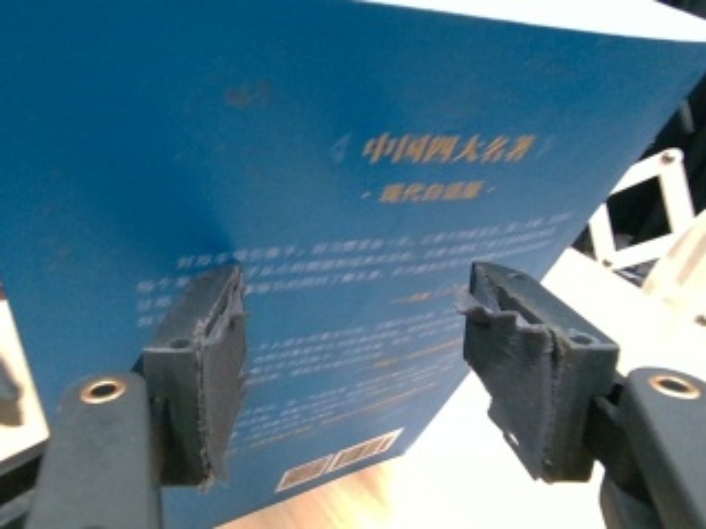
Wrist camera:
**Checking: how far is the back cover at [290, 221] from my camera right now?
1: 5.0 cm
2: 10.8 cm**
2

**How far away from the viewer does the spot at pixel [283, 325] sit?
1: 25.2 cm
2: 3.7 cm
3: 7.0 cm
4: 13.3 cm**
4

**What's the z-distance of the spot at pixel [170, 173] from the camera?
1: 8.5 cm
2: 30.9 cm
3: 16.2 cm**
1

